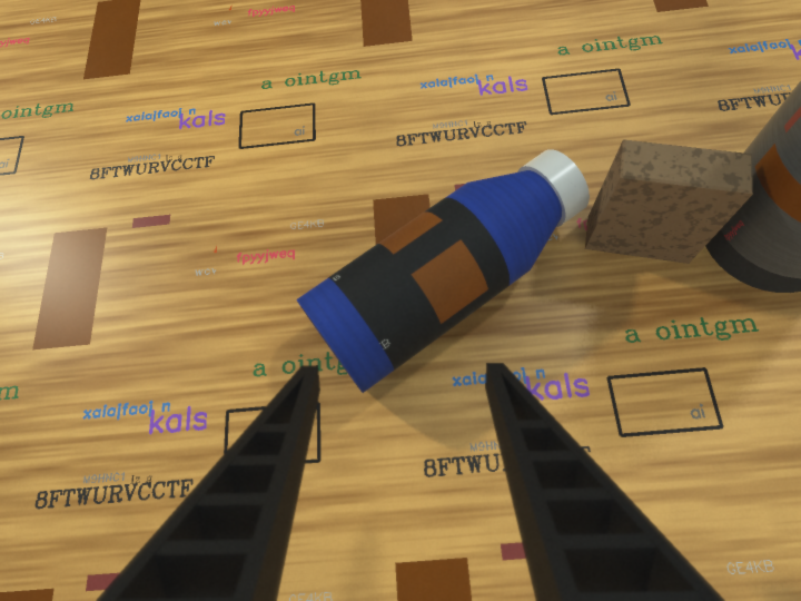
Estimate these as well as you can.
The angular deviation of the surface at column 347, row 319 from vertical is 79°.
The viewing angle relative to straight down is 22°.
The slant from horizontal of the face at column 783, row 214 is 90°.
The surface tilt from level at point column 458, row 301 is 61°.
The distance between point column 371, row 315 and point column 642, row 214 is 11.3 centimetres.
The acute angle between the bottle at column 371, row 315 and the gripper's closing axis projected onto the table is 35°.
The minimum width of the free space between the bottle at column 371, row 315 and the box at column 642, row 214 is 0.4 centimetres.
